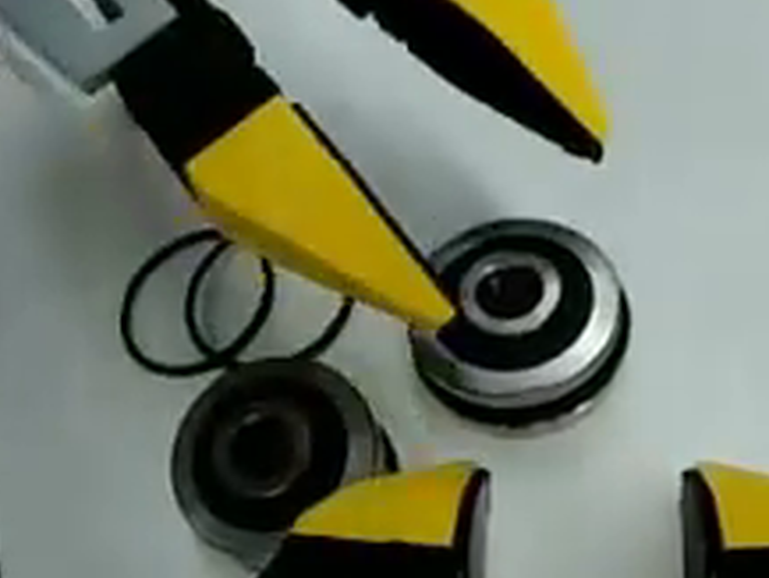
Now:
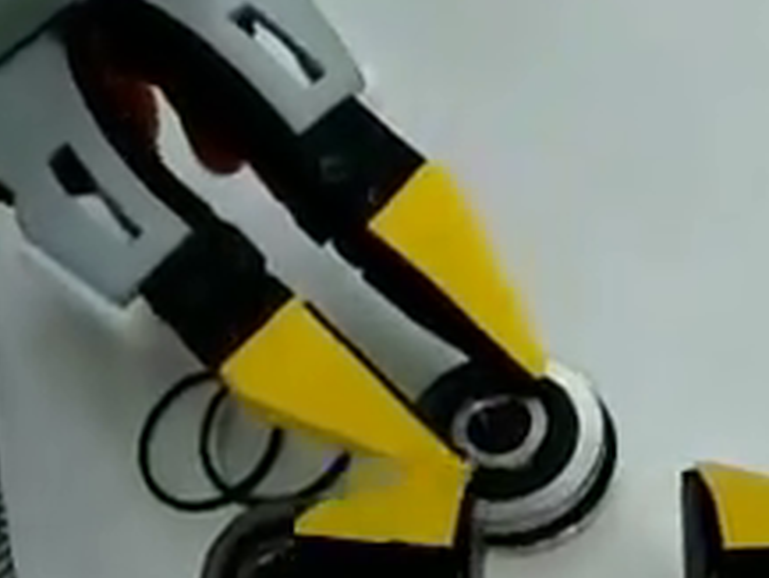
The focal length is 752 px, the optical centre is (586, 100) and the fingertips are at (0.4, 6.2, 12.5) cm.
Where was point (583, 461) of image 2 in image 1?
[595, 338]
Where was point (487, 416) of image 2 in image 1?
[498, 280]
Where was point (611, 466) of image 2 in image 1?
[623, 347]
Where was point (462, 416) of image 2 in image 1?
[472, 278]
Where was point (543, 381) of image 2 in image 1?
[563, 245]
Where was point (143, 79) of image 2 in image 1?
out of view
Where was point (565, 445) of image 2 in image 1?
[577, 317]
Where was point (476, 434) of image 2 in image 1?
[485, 298]
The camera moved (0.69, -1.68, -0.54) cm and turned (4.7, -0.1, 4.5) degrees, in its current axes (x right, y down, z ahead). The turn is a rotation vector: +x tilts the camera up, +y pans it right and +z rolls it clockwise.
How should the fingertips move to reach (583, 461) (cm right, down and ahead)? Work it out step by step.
In image 1: (595, 338)
Lens distortion: too large to triangulate
Depth by eye: about 13.5 cm
Right of the camera: about -0.1 cm
Down from the camera: about 7.1 cm
From the fingertips = (right, down, depth) - fingertips = (-0.1, 7.1, 13.5) - (0.4, 6.2, 12.5) = (-0.5, 0.9, 1.0) cm
Between the fingers? maybe
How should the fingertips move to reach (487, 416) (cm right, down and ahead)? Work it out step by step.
In image 1: (498, 280)
Lens distortion: too large to triangulate
Depth by eye: about 14.3 cm
Right of the camera: about -2.0 cm
Down from the camera: about 6.4 cm
From the fingertips = (right, down, depth) - fingertips = (-2.0, 6.4, 14.3) - (0.4, 6.2, 12.5) = (-2.4, 0.2, 1.8) cm
Between the fingers? no
